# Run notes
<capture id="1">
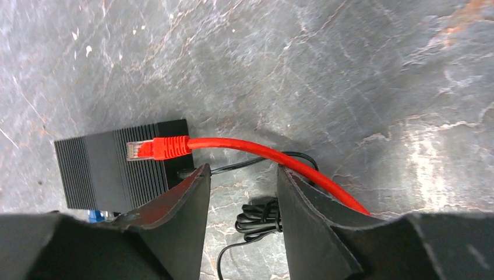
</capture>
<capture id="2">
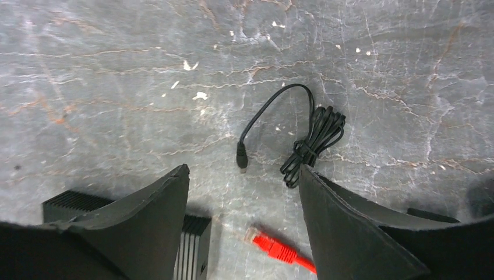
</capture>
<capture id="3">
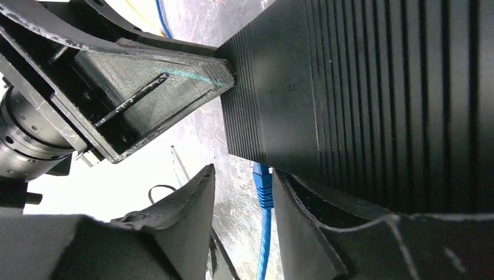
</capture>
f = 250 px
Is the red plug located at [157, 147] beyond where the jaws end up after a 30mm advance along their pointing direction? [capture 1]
no

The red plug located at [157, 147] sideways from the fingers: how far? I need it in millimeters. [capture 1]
55mm left

